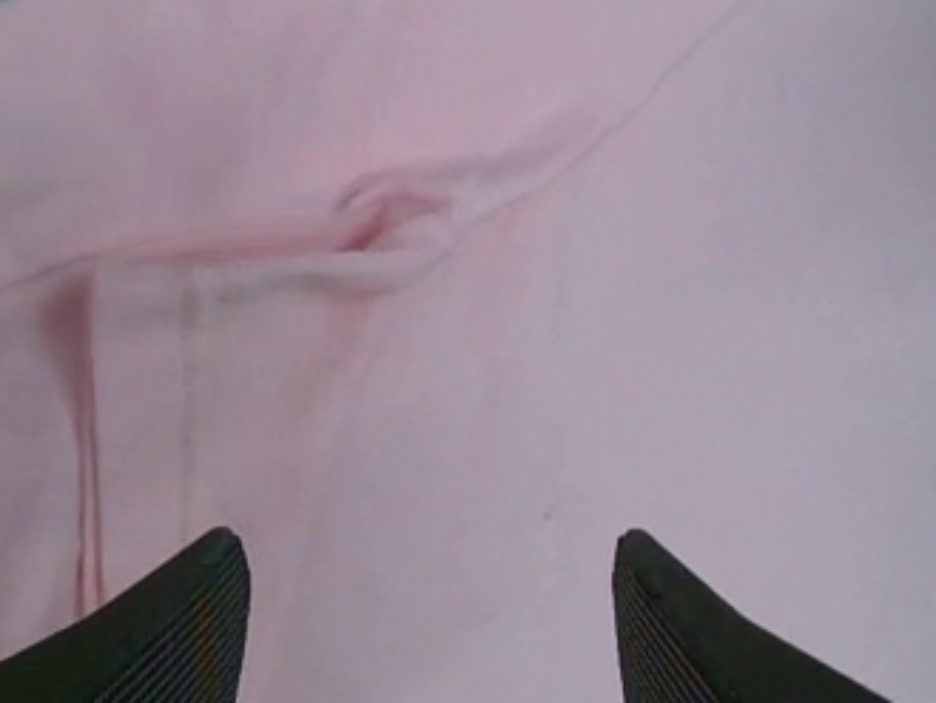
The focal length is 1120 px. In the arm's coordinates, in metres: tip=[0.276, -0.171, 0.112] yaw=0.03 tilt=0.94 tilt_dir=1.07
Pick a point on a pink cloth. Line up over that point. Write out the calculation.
Pink cloth: pixel (687, 129)
Spot straight below the gripper: (175, 466)
Error right in the image: about 0.145 m
Error up in the image: about 0.080 m
Image right, in the arm's axes = (cos(yaw), sin(yaw)) = (cos(0.03), sin(0.03)) = (1.000, 0.030)
Image up, in the arm's axes = (-sin(yaw), cos(yaw)) = (-0.030, 1.000)
Move = error right * image right + error up * image up = 0.145 * (1.000, 0.030) + 0.080 * (-0.030, 1.000) = (0.143, 0.084) m
Target = tip + move = (0.276, -0.171) + (0.143, 0.084) = (0.419, -0.087) m
Length of the move = sqrt(0.143^2 + 0.084^2) = 0.166 m
Lined up before moving (within 0.02 m)? 0.166 >= 0.02, so no
